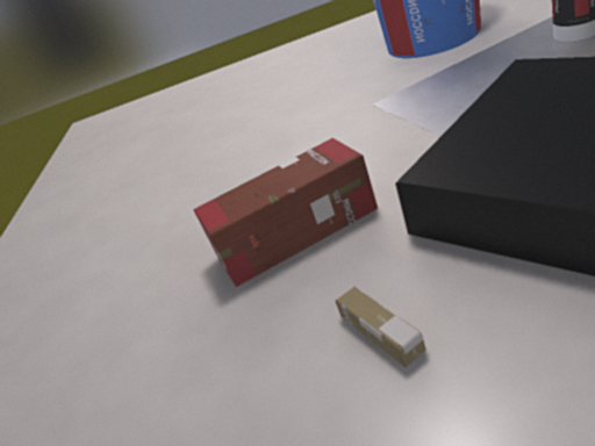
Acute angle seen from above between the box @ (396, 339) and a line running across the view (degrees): 57
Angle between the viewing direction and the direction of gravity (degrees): 58
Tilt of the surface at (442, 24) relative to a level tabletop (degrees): 87
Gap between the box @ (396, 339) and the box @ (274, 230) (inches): 3.0
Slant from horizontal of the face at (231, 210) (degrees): 0
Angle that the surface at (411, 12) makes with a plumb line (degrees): 3
